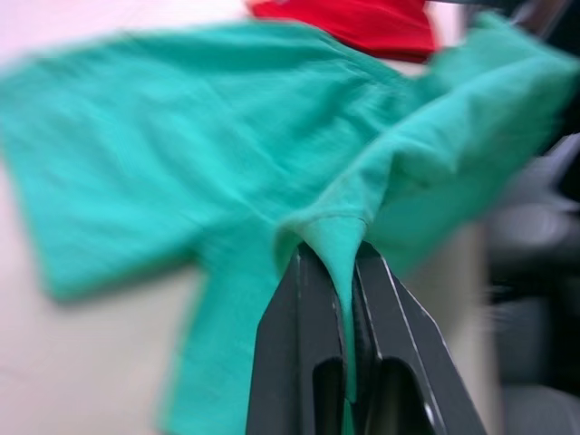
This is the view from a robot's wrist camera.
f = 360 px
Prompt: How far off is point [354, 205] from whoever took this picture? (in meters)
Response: I'd estimate 0.081 meters.

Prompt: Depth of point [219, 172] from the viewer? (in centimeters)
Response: 26.4 centimeters from the camera.

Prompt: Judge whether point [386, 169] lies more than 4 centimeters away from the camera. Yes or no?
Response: Yes

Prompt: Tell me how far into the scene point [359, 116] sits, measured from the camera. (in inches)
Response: Its depth is about 12.1 inches.

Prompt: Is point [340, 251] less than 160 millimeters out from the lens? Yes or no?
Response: Yes

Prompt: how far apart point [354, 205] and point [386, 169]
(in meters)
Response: About 0.018 meters apart.

